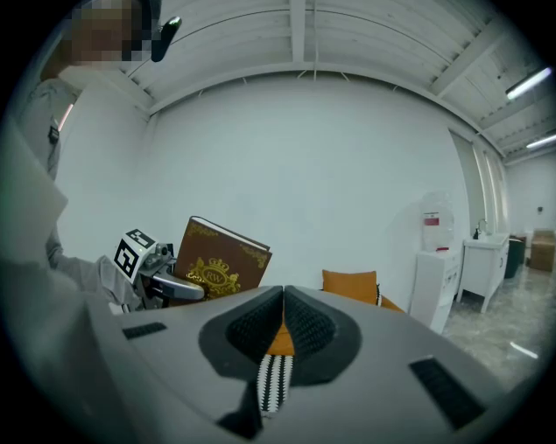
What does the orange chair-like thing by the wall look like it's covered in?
It seems to be covered in leather or a similar smooth upholstery material.
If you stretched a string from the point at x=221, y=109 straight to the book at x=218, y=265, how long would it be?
~151.7 centimetres
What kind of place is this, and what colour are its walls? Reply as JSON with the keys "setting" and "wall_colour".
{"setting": "indoor room", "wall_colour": "white"}
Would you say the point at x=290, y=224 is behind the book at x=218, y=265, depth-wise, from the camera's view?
Yes
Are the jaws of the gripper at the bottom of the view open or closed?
Closed, or nearly so
